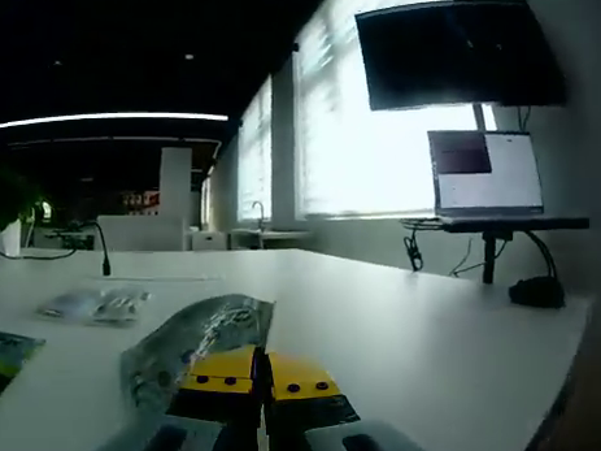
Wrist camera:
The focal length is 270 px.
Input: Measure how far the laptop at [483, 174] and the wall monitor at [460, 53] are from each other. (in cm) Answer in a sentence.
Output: The 3D distance between the laptop at [483, 174] and the wall monitor at [460, 53] comes to 33.4 centimetres.
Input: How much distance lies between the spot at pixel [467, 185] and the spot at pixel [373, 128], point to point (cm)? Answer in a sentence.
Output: The spot at pixel [467, 185] and the spot at pixel [373, 128] are 97.8 centimetres apart.
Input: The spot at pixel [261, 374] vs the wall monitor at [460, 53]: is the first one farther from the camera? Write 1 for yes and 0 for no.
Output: 0
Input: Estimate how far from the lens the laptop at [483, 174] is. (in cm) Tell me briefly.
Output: The depth of the laptop at [483, 174] is 60.8 centimetres.
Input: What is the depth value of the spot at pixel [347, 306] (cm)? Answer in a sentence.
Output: The image puts the spot at pixel [347, 306] at a depth of 37.0 centimetres.
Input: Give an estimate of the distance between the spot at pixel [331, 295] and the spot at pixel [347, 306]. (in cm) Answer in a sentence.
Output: The straight-line distance between the spot at pixel [331, 295] and the spot at pixel [347, 306] is 5.5 centimetres.
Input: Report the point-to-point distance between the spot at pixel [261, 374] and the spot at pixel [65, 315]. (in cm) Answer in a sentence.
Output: The estimated distance from the spot at pixel [65, 315] to the spot at pixel [261, 374] is 29.7 centimetres.
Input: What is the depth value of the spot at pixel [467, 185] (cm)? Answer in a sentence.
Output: The range from the camera to the spot at pixel [467, 185] is 63.0 centimetres.
